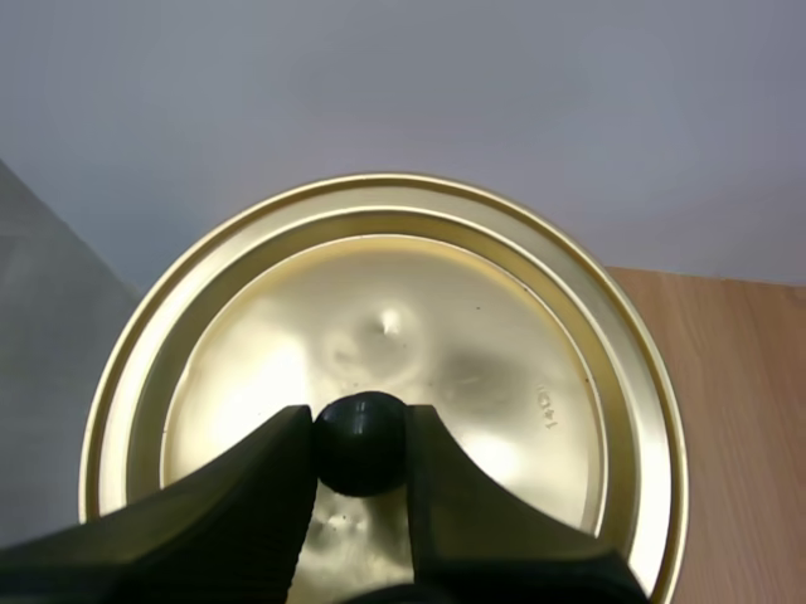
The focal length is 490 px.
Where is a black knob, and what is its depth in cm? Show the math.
Position in the image: (359, 443)
Edge pixels: (359, 393), (359, 496)
Size in the image = 496 - 393 = 103 px
Physical size ≈ 2.5 cm
Depth = focal length · physical size / size in the image = 490 · 2.5 / 103 = 11.9 cm
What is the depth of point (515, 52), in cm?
24.9
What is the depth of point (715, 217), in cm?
37.2
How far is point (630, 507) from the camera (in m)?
0.126
